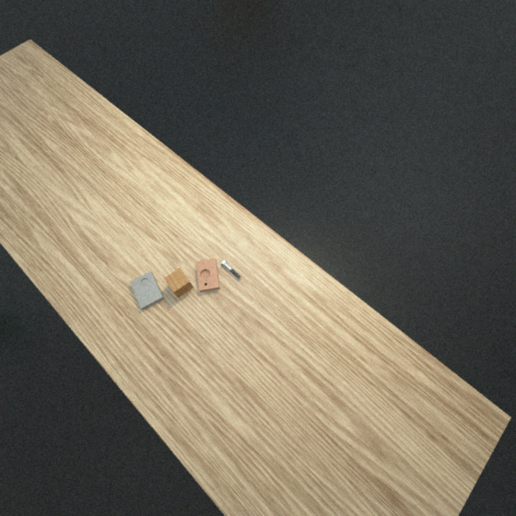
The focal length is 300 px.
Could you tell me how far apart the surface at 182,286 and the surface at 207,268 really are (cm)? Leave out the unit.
8.0

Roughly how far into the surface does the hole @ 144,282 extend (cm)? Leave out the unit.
0.4

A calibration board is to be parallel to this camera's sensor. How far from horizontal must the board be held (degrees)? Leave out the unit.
23

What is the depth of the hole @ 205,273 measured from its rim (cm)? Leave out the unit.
0.8

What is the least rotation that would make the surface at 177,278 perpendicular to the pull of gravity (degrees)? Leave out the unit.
0

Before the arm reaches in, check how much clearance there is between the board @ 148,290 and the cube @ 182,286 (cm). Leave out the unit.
2.5

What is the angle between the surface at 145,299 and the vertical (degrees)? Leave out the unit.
89

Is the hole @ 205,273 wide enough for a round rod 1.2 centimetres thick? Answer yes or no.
yes

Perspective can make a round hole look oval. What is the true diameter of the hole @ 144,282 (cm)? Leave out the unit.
2.1

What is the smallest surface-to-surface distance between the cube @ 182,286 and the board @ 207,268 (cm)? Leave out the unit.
1.5

